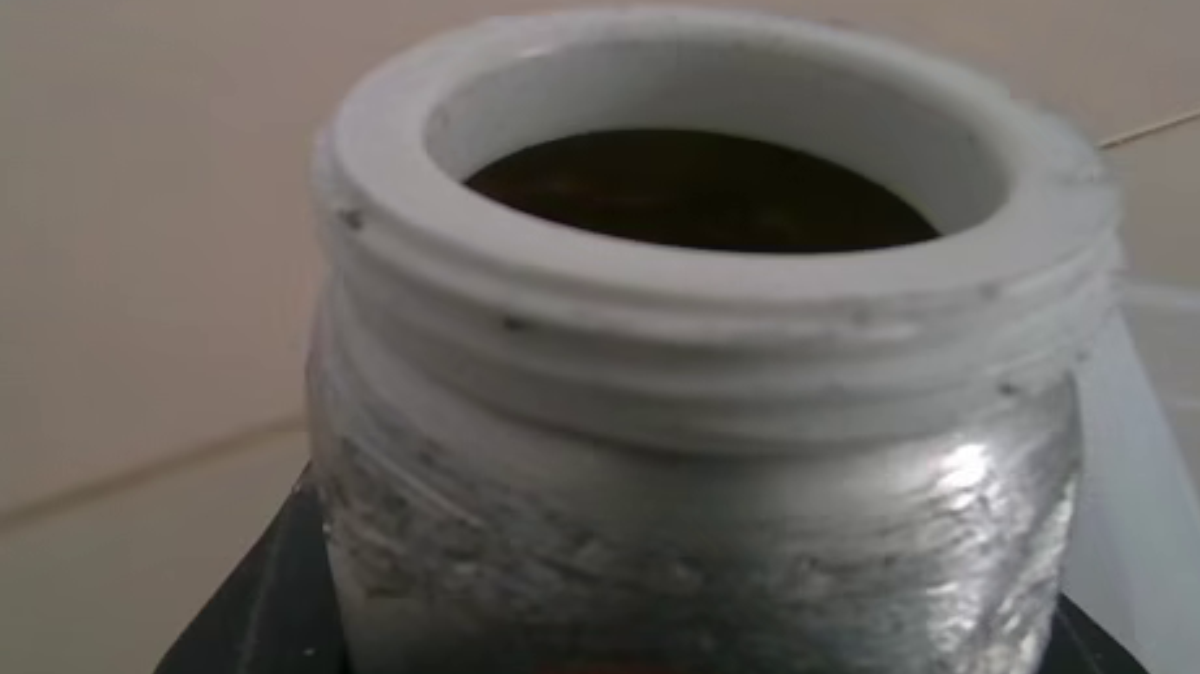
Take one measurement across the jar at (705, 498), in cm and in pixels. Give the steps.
Actual size ≈ 4.3 cm
Endpoints: (321, 490), (1070, 507)
Size in pixels = √((1070 − 321)² + (507 − 490)²) = 749 px
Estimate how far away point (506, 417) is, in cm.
5.2
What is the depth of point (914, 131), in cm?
6.2
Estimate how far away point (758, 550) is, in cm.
5.2
